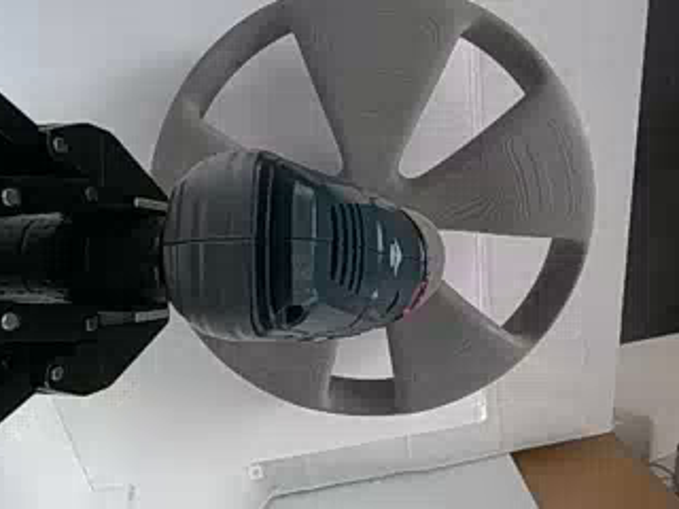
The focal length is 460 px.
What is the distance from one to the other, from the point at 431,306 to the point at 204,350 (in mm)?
214

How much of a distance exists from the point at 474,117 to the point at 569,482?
1133mm

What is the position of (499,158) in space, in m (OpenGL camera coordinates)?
(0.096, 0.058, -0.272)

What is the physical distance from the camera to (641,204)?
1.07 meters

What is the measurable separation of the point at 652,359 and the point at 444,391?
1.25m

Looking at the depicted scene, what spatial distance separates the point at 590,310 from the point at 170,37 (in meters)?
1.10

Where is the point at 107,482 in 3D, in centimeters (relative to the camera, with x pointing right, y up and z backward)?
(-22.3, -21.9, -44.0)

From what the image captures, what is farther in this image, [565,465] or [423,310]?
[565,465]

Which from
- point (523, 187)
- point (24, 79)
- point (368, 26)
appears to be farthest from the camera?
point (24, 79)

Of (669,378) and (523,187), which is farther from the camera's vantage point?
(669,378)

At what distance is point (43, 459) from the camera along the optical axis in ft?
1.35

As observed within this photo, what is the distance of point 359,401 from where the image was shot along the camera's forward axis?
343mm

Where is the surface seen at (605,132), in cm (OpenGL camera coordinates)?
(57.8, 26.5, -97.4)

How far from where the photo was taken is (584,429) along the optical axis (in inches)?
47.70

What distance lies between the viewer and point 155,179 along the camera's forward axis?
296 mm

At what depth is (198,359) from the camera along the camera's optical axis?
0.41 metres

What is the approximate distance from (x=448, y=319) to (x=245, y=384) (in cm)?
20.8

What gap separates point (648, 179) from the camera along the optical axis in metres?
1.05

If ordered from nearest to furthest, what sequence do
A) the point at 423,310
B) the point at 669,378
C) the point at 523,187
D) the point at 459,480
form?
the point at 523,187 → the point at 423,310 → the point at 459,480 → the point at 669,378

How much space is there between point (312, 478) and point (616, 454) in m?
0.81

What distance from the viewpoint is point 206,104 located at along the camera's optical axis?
0.967ft

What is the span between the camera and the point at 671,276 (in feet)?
3.78

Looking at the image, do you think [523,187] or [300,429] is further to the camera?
[300,429]
